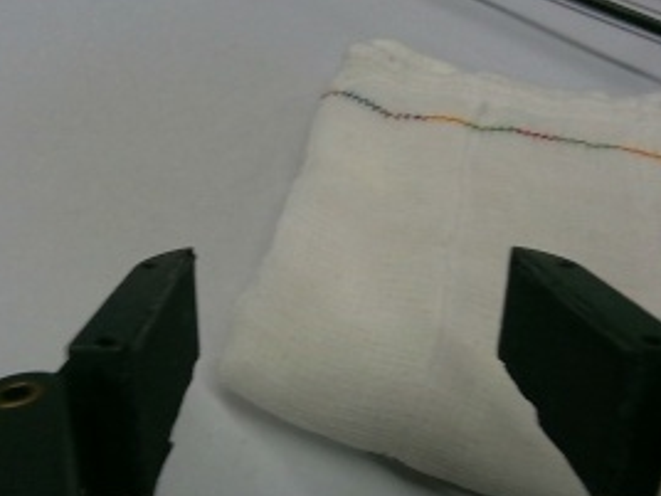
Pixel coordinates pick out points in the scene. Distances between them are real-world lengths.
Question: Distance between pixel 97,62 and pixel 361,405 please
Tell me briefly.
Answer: Approximately 7.5 inches.

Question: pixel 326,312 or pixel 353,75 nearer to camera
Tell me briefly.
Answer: Pixel 326,312, by the look of it.

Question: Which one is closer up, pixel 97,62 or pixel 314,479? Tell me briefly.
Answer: Looks like pixel 314,479.

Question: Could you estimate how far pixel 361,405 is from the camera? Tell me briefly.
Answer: Looks like 5.1 inches.

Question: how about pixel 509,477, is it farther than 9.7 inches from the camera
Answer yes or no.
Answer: no

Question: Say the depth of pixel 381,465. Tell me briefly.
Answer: The depth is 5.1 inches.

